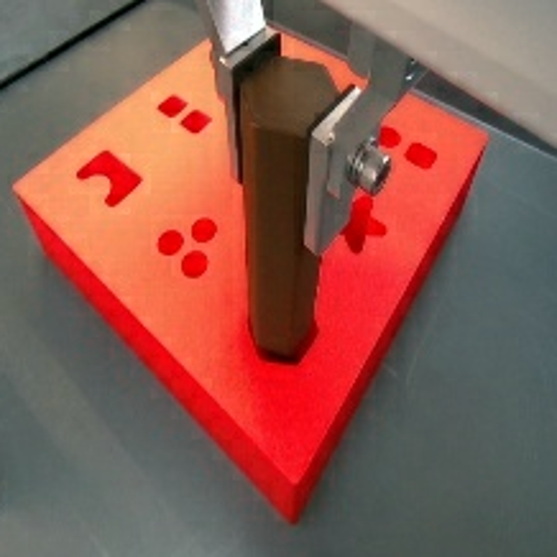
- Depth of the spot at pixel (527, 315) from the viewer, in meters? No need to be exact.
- 0.27 m
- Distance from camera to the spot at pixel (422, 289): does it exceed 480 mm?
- no
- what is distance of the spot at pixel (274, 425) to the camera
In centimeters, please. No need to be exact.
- 18 cm
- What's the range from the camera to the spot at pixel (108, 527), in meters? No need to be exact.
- 0.20 m
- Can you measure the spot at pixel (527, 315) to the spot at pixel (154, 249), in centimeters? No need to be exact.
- 24 cm
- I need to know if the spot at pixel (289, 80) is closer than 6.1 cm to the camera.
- no
